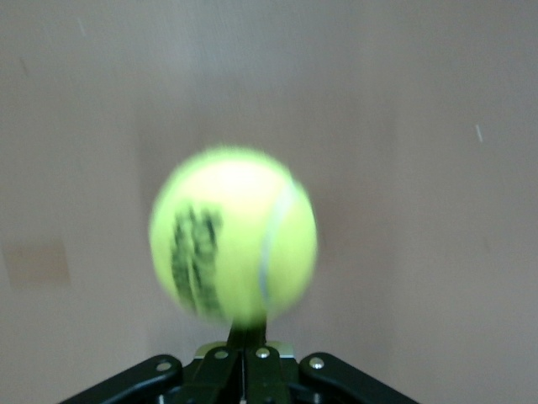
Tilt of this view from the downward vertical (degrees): 8
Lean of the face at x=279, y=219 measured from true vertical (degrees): 58
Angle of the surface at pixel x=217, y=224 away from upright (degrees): 73
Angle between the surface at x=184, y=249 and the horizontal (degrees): 24
